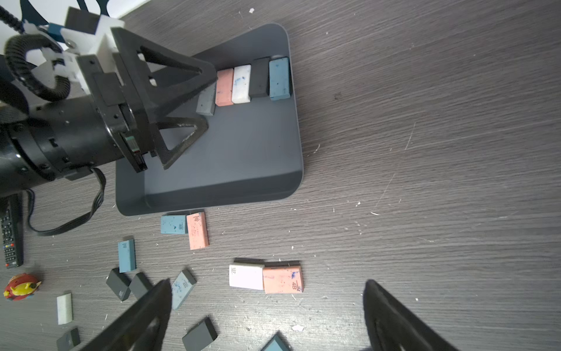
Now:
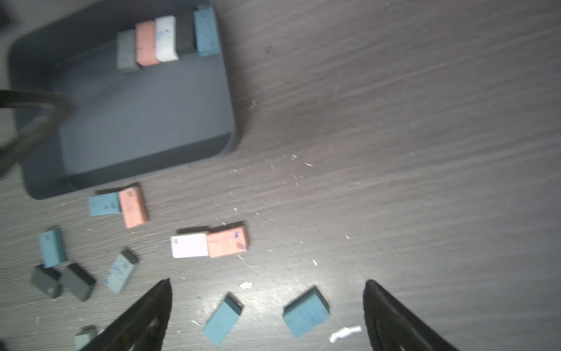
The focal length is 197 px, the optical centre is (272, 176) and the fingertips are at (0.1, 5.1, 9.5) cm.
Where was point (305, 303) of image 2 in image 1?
out of view
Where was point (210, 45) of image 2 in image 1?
[281, 91]
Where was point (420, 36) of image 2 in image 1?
[515, 89]
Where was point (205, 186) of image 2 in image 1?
[264, 220]
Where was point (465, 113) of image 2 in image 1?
out of view
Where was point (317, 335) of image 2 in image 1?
out of view
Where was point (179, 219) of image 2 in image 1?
[237, 248]
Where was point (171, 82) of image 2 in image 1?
[242, 122]
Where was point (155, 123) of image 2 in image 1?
[224, 157]
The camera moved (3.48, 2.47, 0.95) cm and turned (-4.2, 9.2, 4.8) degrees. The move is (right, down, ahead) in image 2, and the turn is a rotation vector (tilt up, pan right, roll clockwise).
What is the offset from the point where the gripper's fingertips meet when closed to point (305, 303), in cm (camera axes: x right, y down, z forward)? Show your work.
Match in image 1: out of view, so can't triangulate
Estimated depth ~ 20.3 cm
Right of the camera ~ 3.4 cm
Down from the camera ~ 12.3 cm
From the fingertips = (right, down, depth) - fingertips = (3.4, 12.3, 20.3) - (0.1, 5.1, 9.5) = (3.3, 7.2, 10.8) cm
Between the fingers? no
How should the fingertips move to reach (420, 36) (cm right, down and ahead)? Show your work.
Match in image 1: (515, 89)
Lens distortion: small, but non-square pixels can throw off triangulation
Estimated depth ~ 19.0 cm
Right of the camera ~ 14.3 cm
Down from the camera ~ -12.6 cm
From the fingertips = (right, down, depth) - fingertips = (14.3, -12.6, 19.0) - (0.1, 5.1, 9.5) = (14.2, -17.7, 9.5) cm
Between the fingers? no
